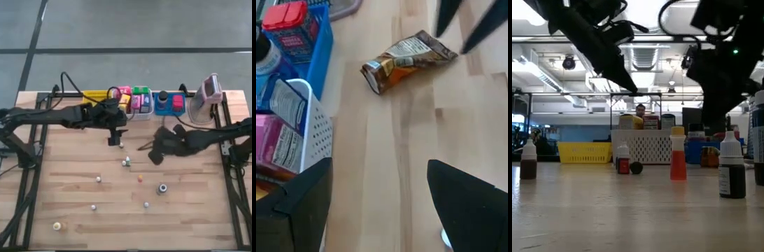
The lateral move that lines the hand up with the white bin at pixel (312,133) is 60 millimeters left.
The blue bin at pixel (318,42) sits 255 millimeters from the gripper's fingertips.
Along the tool axis, the white bin at pixel (312,133) sits beyond the tool tip by 124 millimeters.
